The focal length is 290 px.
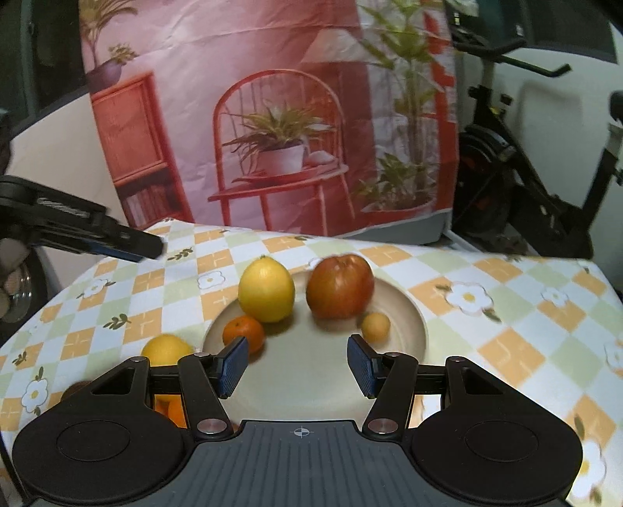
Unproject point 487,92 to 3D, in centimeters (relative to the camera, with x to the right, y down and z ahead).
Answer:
(72.8, -69.8, 79.3)

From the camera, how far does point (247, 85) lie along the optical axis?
27.37 inches

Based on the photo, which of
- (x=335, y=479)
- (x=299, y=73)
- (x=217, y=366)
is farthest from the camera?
(x=299, y=73)

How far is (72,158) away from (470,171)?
5.419 feet

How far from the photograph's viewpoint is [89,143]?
837mm

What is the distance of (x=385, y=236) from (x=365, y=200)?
0.620ft

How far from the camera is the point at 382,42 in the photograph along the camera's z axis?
0.71 metres

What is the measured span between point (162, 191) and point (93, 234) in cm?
72.2

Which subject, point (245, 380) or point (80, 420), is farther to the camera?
point (245, 380)

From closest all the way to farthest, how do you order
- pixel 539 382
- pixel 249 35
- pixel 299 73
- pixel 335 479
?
pixel 335 479
pixel 539 382
pixel 249 35
pixel 299 73

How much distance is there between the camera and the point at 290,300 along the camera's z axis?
0.28 m

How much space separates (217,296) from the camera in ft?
1.16

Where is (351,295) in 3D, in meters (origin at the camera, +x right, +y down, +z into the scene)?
(0.046, 0.020, 0.255)

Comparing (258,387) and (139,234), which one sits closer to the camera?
(139,234)

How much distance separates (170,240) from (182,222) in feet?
0.30

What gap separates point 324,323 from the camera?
281mm

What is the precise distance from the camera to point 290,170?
869 millimetres

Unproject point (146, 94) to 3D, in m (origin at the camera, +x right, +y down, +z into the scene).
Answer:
(-0.426, -0.495, 0.617)

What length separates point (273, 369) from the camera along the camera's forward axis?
244 millimetres

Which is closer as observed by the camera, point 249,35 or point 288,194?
point 249,35

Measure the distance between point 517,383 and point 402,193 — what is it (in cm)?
95.3

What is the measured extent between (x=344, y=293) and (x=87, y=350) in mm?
323

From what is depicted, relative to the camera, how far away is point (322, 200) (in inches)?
37.53
